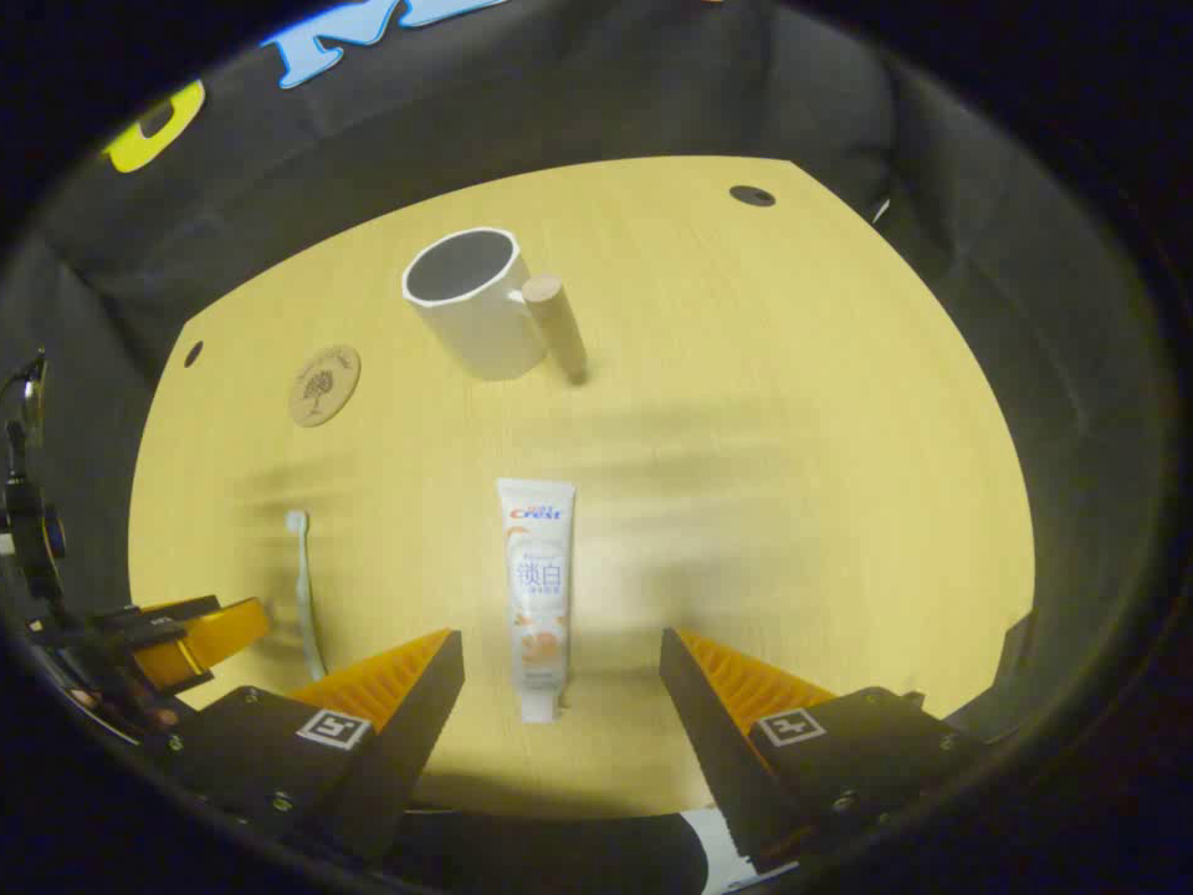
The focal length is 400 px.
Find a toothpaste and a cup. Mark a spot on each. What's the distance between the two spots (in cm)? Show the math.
Toothpaste: at (537, 589), depth ≈ 21.6 cm
Cup: at (472, 302), depth ≈ 21.4 cm
Gap across the image ≈ 19.2 cm
Depth gap = 21.6 - 21.4 = 0.2 cm
Distance = √(gap across the image² + depth gap²) = √(19.2² + 0.2²) = 19.2 cm
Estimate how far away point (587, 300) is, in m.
0.309
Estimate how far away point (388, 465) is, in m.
0.285
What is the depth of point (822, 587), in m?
0.202
